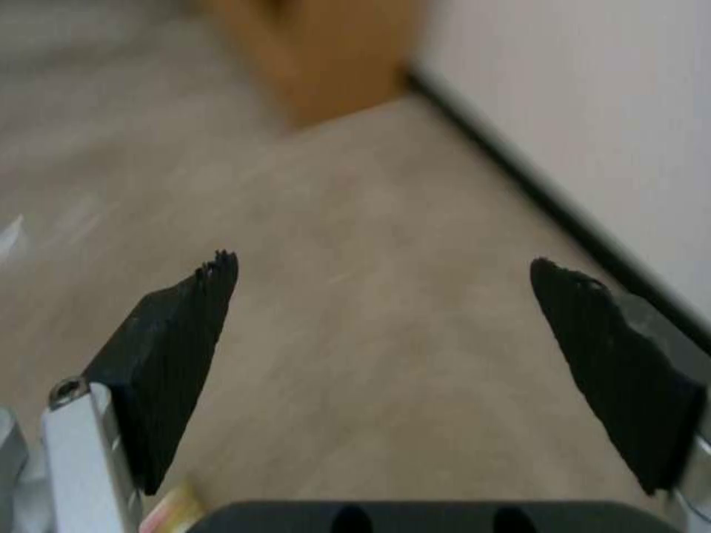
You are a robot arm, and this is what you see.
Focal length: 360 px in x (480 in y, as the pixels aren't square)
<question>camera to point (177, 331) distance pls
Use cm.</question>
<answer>8.5 centimeters.</answer>
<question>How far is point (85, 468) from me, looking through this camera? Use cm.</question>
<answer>5.8 centimeters.</answer>
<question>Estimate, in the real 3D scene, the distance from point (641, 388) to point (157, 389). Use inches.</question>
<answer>4.2 inches.</answer>
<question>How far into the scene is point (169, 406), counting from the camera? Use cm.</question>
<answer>8.1 centimeters.</answer>
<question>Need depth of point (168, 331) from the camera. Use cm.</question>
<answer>8.2 centimeters.</answer>
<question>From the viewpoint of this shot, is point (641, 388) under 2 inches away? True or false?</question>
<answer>False.</answer>
